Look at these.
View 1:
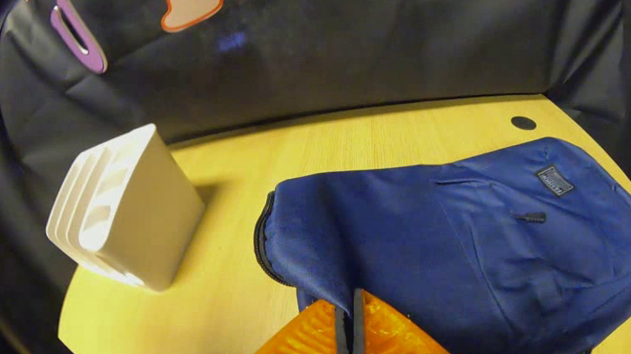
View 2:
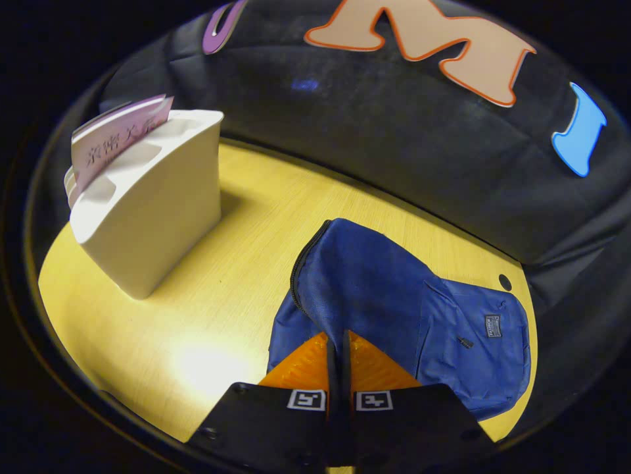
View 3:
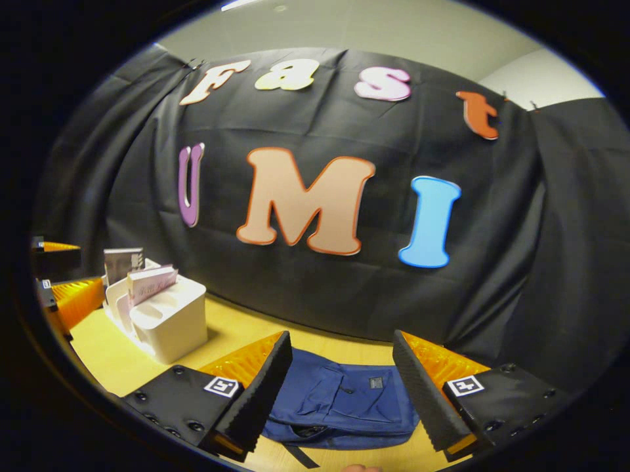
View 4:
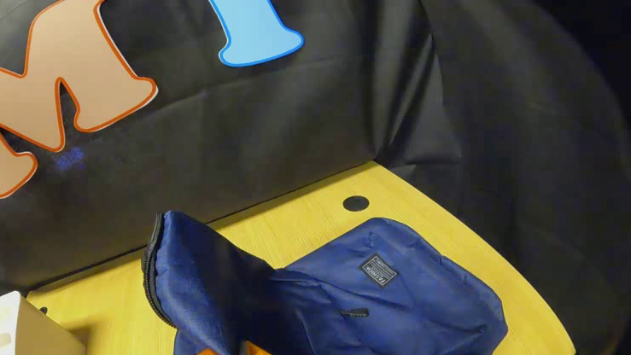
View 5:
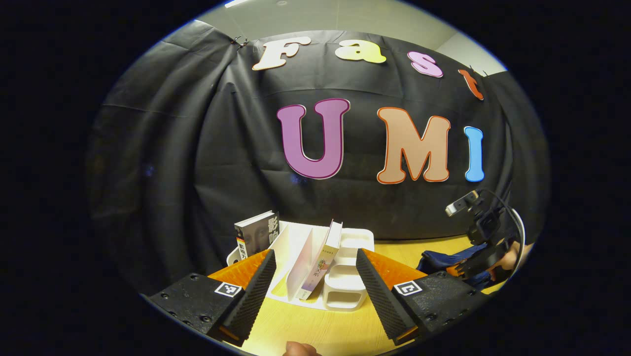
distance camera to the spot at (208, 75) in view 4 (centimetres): 35.8
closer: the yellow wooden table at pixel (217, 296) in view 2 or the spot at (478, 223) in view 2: yellow wooden table at pixel (217, 296) in view 2
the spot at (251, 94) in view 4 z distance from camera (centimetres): 40.6
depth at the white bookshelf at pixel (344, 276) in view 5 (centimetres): 28.3
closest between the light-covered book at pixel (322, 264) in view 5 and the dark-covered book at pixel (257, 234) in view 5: light-covered book
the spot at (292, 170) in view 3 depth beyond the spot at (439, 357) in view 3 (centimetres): 45.5
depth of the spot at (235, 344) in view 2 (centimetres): 20.8
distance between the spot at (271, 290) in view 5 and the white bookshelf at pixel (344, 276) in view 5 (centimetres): 23.9
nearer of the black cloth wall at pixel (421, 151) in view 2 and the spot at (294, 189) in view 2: black cloth wall at pixel (421, 151) in view 2
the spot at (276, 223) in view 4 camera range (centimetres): 50.0
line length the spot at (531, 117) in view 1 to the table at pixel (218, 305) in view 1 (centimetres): 61.3
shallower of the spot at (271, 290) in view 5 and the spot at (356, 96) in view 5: spot at (271, 290) in view 5
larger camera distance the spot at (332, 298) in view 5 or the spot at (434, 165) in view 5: spot at (434, 165) in view 5
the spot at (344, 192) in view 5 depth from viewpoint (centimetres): 59.6
